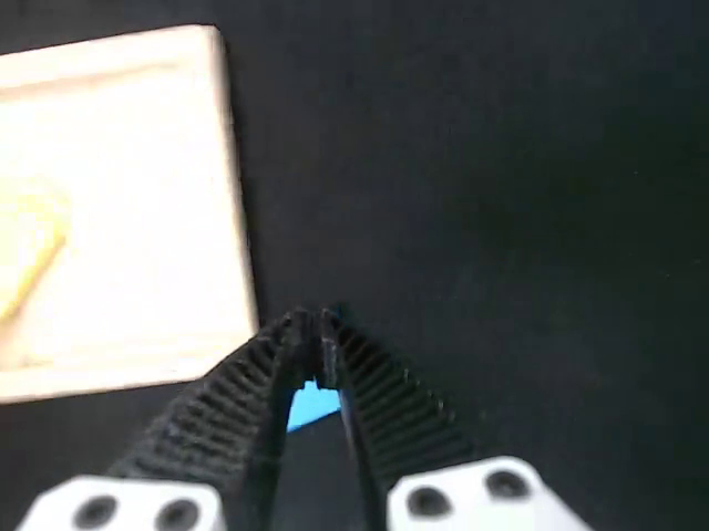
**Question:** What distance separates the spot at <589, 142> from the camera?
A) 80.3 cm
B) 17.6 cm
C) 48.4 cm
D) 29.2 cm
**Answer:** B

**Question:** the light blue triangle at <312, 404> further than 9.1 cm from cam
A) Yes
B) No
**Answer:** A

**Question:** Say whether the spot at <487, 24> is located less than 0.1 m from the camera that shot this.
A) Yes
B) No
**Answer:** B

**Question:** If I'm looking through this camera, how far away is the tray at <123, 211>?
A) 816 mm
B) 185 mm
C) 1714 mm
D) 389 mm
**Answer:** B

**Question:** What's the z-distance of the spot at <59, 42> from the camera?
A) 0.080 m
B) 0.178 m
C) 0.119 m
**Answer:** B

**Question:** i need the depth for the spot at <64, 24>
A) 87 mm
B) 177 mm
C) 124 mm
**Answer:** B

